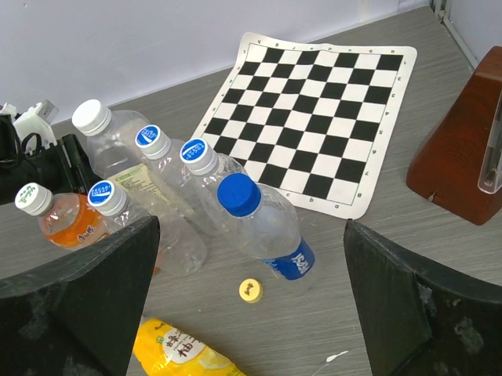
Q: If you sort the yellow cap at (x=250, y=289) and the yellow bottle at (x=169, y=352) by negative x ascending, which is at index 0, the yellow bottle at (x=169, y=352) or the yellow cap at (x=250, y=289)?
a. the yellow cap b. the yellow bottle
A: a
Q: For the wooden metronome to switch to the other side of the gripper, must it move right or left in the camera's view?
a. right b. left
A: b
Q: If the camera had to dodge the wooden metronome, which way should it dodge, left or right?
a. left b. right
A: a
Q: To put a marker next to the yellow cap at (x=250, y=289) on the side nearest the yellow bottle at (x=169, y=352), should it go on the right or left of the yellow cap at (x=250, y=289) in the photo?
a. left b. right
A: a
